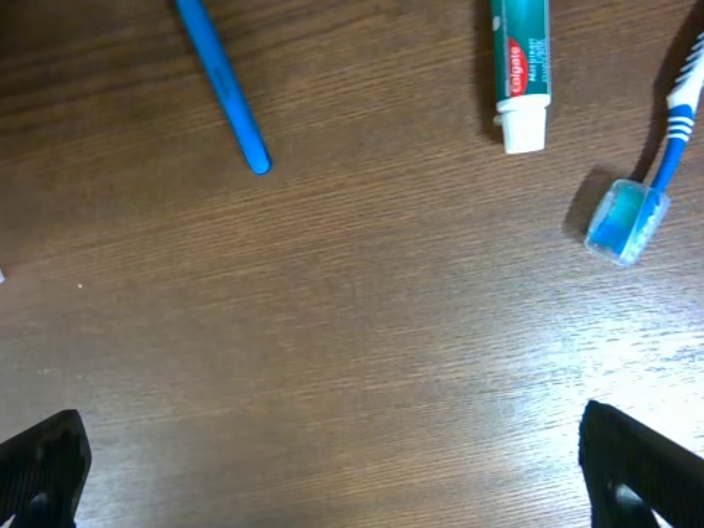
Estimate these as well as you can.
camera-to-surface at x=321, y=471 distance	27.1 cm.
true distance the surface at x=184, y=497 to the surface at x=321, y=471	8.6 cm.
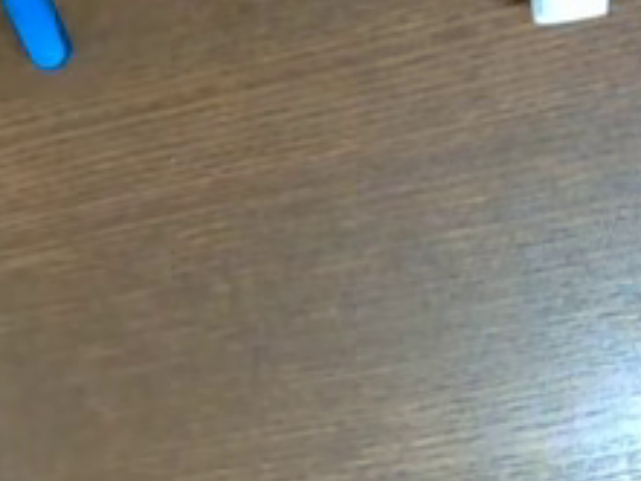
camera-to-surface at x=308, y=88 distance	24.2 cm.
true distance the surface at x=320, y=68 to the surface at x=427, y=334	7.5 cm.
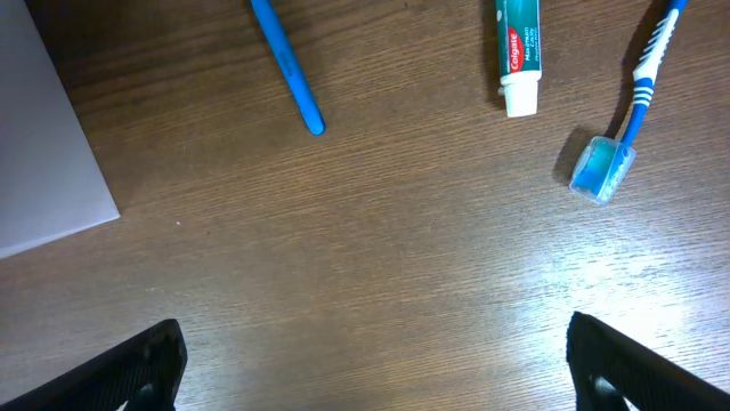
camera-to-surface at x=560, y=240 distance	24.1 cm.
true distance the surface at x=315, y=159 to the surface at x=510, y=388	21.3 cm.
